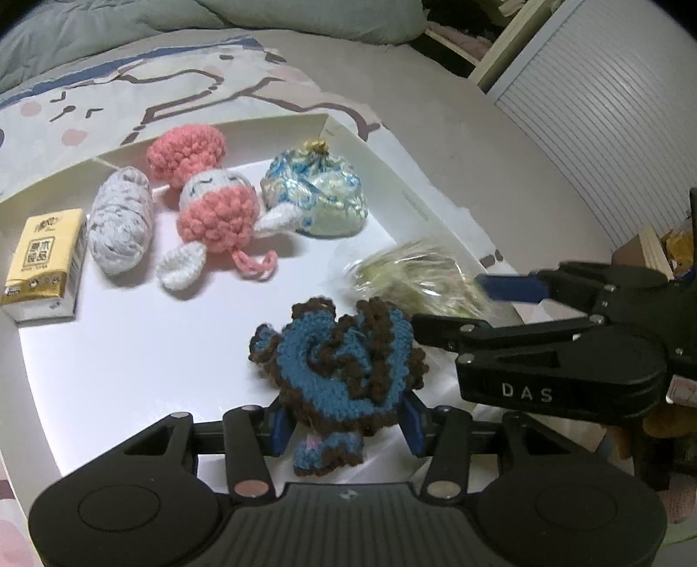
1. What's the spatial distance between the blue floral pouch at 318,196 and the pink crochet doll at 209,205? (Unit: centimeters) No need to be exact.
about 9 cm
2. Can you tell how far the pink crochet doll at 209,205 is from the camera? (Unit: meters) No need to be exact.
about 0.17 m
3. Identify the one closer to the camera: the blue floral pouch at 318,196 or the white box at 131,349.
the white box
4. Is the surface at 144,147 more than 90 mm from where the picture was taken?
yes
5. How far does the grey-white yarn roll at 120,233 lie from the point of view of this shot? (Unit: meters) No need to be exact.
about 0.15 m
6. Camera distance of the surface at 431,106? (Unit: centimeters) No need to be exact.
about 56 cm
